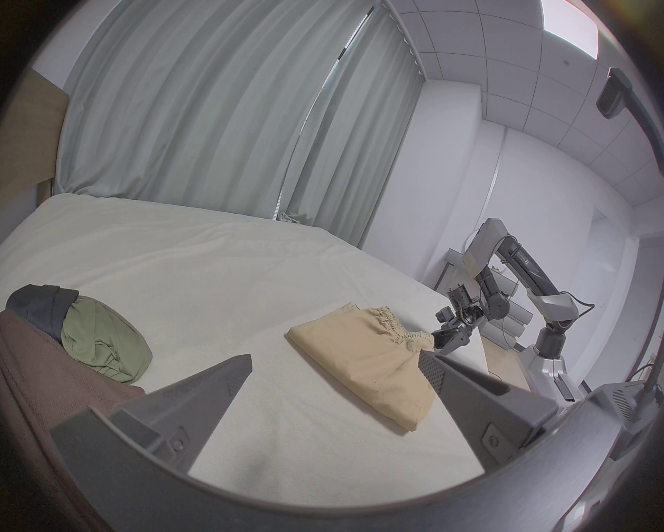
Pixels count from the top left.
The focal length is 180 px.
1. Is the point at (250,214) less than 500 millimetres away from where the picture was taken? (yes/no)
no
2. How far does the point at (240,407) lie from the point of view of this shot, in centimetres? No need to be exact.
16 centimetres
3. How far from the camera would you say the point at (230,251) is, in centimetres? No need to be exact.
51 centimetres
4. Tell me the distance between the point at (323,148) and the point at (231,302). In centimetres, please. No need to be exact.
137 centimetres
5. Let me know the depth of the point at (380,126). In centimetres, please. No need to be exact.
155 centimetres
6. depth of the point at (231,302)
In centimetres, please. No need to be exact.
31 centimetres
